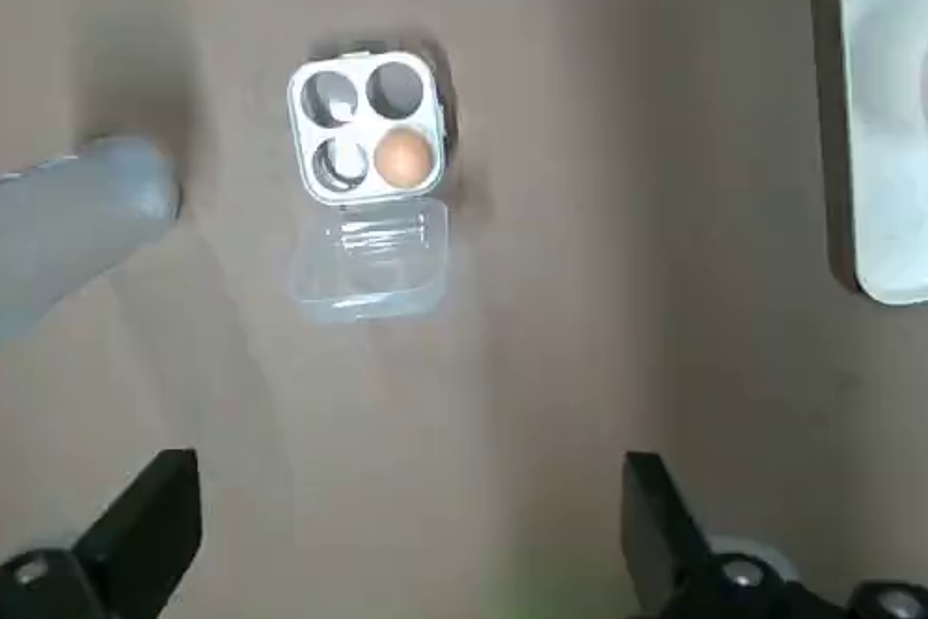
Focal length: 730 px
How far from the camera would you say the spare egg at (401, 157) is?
Around 48.9 centimeters.
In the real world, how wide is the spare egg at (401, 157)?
Around 3.8 centimeters, I'd say.
